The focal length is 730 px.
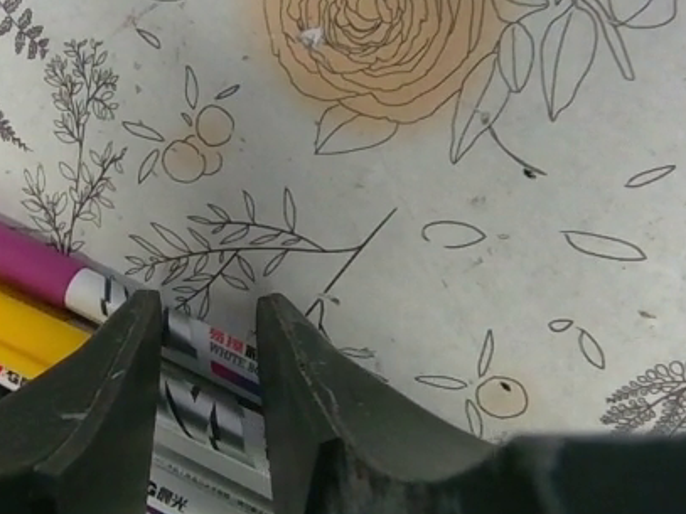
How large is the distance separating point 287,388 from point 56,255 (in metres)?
0.071

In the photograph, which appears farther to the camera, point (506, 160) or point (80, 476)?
point (506, 160)

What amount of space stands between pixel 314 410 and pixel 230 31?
3.03 inches

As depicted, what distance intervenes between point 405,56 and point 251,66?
2.8 centimetres

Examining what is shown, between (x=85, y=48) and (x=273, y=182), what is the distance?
48 millimetres

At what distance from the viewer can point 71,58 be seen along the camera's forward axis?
143mm

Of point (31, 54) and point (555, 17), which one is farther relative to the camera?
point (31, 54)

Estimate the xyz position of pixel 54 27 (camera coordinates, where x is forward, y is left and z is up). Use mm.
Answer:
(141, 59, 48)

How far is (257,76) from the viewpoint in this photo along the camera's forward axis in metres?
0.135

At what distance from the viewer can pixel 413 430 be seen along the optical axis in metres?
0.083

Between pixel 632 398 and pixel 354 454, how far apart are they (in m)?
0.084

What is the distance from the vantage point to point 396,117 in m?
0.132

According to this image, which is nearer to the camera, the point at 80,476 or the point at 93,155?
the point at 80,476

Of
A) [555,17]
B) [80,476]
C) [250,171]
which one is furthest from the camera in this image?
[250,171]

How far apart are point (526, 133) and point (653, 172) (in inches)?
0.80

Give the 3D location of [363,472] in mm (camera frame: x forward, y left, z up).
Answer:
(63, -1, -18)

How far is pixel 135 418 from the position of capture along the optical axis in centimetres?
11.1

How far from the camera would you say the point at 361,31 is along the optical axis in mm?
129

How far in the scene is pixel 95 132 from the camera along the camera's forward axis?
14.7 cm

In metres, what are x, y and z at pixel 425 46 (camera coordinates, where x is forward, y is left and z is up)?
(0.127, -0.014, 0.036)

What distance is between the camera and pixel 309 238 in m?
0.144

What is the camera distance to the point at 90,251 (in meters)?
0.158

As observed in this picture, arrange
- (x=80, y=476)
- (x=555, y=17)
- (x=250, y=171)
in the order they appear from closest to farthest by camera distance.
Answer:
(x=80, y=476) < (x=555, y=17) < (x=250, y=171)
